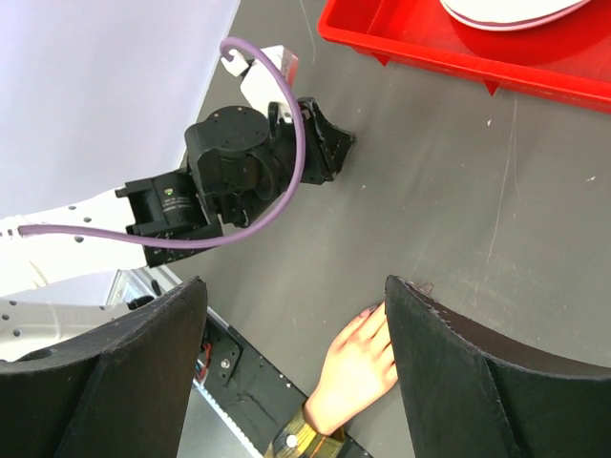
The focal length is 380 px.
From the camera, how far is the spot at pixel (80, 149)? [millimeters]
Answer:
667 mm
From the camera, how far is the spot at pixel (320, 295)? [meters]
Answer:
0.506 m
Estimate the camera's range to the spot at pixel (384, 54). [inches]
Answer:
18.2 in
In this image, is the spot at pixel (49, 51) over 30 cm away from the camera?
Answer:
yep
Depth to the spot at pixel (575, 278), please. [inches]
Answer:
13.5 in
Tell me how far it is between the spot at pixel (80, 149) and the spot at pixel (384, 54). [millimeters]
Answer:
547 mm
